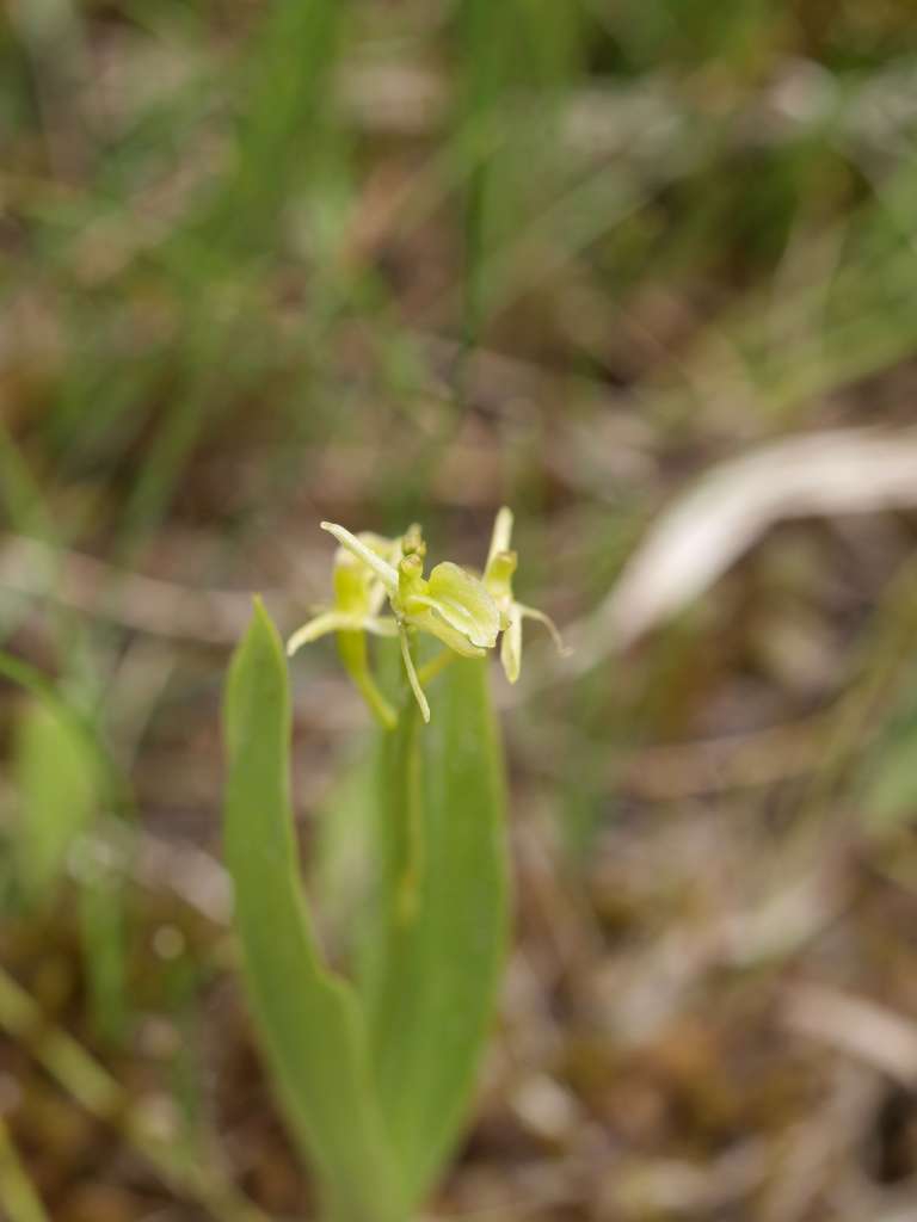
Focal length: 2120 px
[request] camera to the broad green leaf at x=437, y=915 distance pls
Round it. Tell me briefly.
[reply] Its depth is about 6 in.
